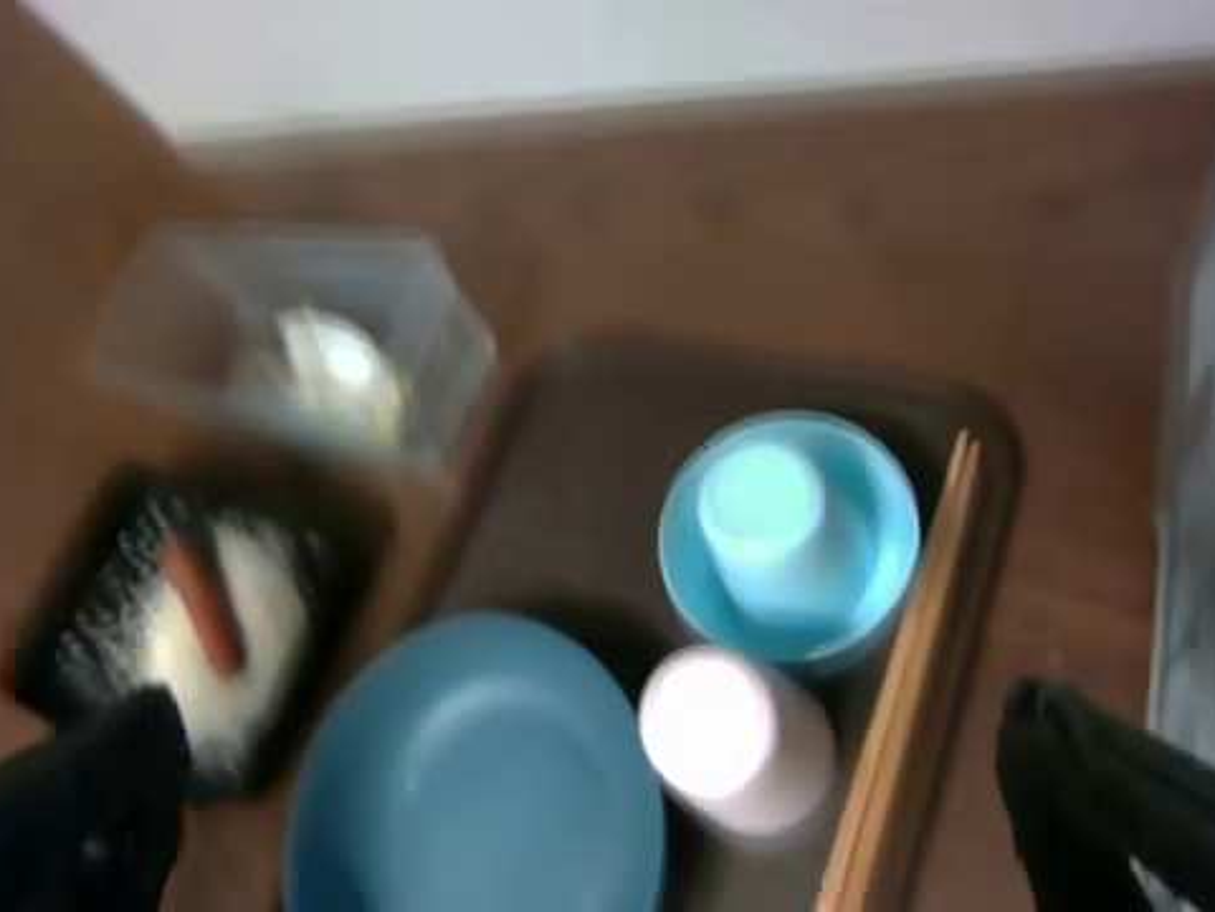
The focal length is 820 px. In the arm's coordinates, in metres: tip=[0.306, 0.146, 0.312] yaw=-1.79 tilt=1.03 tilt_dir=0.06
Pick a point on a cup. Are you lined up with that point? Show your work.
Cup: pixel (730, 730)
Spot straight below the gripper: (897, 889)
Offset right in the picture ≈ -0.043 m
Offset up in the picture ≈ 0.051 m
Picture right, in the arm's axes = (cos(yaw), sin(yaw)) = (cos(-1.79), sin(-1.79)) = (-0.217, -0.976)
Picture up, in the arm's axes = (-sin(yaw), cos(yaw)) = (0.976, -0.217)
Move = offset right · picture right + offset up · picture up = -0.043 · (-0.217, -0.976) + 0.051 · (0.976, -0.217) = (0.059, 0.031) m
Target = tip + move = (0.306, 0.146) + (0.059, 0.031) = (0.365, 0.177) m
Distance to move = √(0.059² + 0.031²) = 0.067 m
Lined up (within 0.02 m)? 0.067 ≥ 0.02, so no
